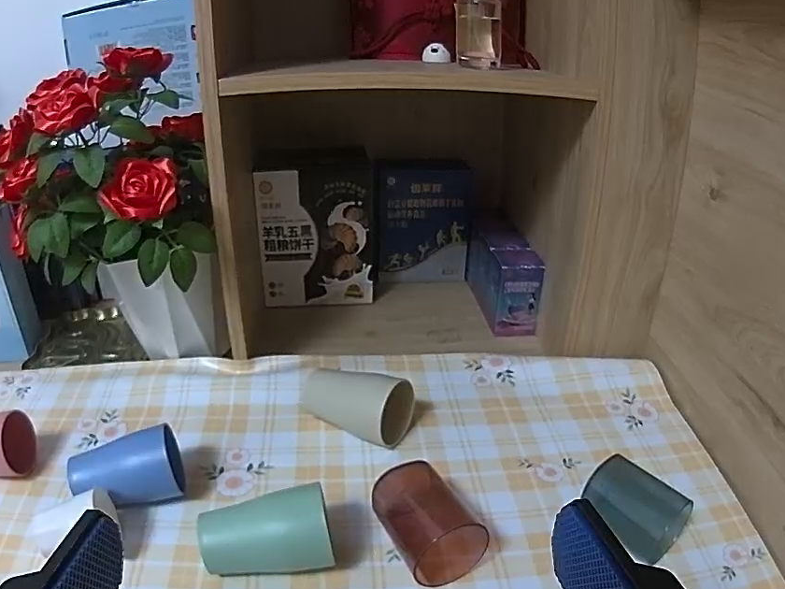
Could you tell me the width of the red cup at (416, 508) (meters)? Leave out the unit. 0.062
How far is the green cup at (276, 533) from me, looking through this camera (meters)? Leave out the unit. 0.431
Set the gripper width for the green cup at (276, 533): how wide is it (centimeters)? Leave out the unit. 6.0
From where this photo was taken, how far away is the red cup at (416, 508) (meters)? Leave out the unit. 0.443
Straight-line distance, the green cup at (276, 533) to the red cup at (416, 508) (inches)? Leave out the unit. 4.4
